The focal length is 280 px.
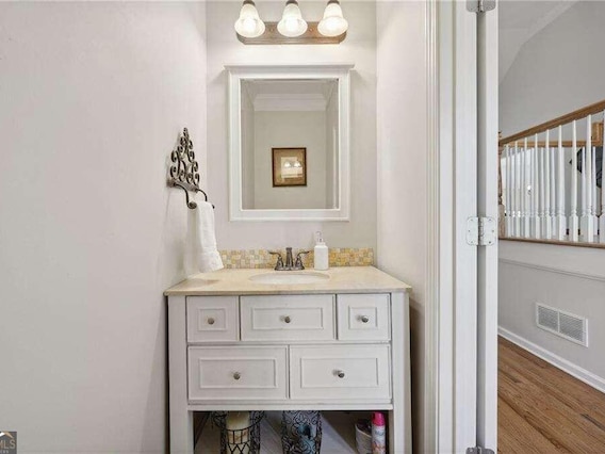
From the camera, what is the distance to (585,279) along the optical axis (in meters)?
1.87

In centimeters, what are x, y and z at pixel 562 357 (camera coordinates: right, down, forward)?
(176, 89, 199)

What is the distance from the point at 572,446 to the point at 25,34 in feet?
7.73

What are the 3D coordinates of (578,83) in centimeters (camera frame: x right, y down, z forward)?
(282, -147, 300)

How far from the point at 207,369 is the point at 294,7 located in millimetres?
1839

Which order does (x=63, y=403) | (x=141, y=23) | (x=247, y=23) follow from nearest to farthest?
(x=63, y=403) < (x=141, y=23) < (x=247, y=23)

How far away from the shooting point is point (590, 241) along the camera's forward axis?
1.86 metres

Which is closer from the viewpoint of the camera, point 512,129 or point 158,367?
point 158,367

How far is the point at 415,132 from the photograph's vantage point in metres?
1.16

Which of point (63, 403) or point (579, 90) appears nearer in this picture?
point (63, 403)

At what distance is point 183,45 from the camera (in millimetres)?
1291

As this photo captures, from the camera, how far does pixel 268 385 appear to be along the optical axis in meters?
1.08

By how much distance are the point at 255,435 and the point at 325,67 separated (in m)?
1.92

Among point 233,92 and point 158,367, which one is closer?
point 158,367

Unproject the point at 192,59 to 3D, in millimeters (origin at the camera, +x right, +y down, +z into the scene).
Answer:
(-565, -856, 1403)

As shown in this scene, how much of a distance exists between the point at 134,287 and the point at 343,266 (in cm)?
109

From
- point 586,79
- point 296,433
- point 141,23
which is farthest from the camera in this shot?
point 586,79

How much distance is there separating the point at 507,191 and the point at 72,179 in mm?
3070

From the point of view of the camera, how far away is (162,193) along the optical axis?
109 centimetres

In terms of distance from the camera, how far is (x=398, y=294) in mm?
1117

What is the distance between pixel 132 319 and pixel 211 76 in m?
1.40

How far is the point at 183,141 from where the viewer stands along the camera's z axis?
127cm

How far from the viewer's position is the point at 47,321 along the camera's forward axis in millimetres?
566
